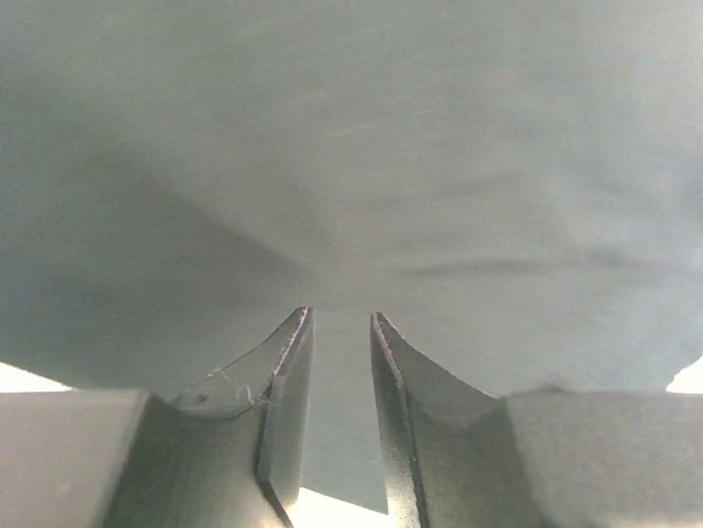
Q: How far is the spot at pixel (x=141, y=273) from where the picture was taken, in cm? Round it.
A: 15 cm
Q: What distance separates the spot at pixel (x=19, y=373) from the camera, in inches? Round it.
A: 6 in
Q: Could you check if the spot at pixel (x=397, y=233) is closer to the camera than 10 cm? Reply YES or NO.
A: NO
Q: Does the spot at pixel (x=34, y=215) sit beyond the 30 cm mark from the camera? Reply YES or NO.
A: NO
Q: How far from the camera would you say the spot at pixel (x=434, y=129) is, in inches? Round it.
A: 7 in
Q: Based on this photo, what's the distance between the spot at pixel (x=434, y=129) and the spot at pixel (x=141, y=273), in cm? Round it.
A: 13 cm
